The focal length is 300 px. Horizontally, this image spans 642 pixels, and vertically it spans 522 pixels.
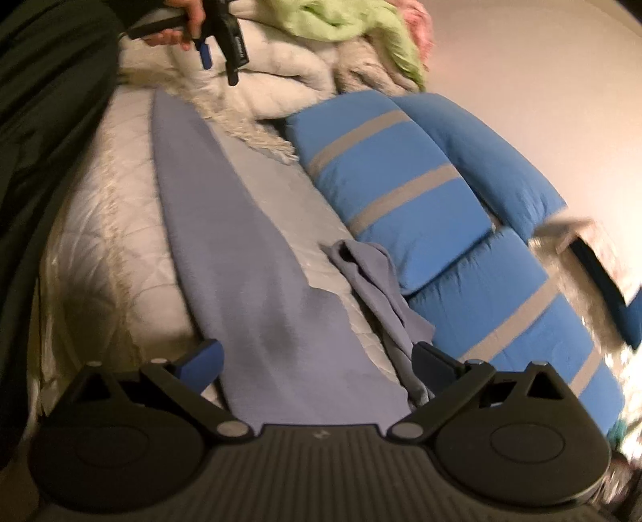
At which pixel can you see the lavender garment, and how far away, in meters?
(240,257), 0.260 meters

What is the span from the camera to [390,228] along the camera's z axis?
0.637 meters

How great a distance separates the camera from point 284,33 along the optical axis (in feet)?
1.836

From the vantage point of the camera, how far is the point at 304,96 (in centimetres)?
70.2

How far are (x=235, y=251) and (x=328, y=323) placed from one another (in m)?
0.112

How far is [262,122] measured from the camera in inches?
28.69

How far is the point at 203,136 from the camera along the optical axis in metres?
0.364

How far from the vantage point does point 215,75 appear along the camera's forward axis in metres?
0.551

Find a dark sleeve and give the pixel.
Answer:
(48, 120)

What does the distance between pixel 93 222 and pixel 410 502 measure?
258 millimetres

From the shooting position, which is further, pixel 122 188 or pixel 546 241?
pixel 546 241

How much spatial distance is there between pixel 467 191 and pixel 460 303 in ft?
0.947

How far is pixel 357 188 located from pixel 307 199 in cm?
13.2

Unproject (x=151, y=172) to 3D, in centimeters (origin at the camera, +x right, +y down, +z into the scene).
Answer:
(-16.7, -10.0, 25.1)

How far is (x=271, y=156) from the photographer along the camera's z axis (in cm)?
64.3

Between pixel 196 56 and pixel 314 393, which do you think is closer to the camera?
pixel 314 393

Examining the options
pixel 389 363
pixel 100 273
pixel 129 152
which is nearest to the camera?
pixel 100 273

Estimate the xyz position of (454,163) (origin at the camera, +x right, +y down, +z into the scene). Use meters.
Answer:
(0.383, -0.308, 0.741)

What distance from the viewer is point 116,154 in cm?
23.5
